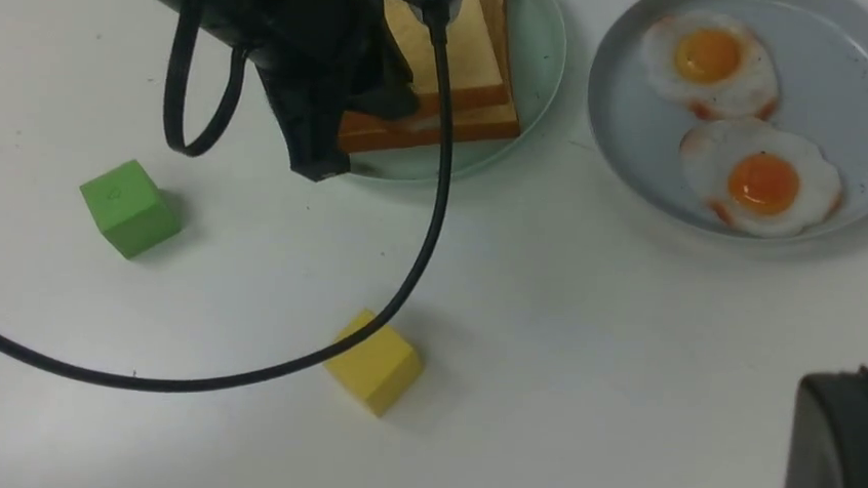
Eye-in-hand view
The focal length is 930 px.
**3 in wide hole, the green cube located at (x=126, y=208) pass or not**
yes

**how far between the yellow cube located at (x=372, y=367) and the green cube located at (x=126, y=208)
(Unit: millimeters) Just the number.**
167

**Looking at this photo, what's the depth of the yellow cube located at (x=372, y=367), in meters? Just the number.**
0.453

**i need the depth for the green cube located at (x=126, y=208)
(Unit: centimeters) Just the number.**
50.3

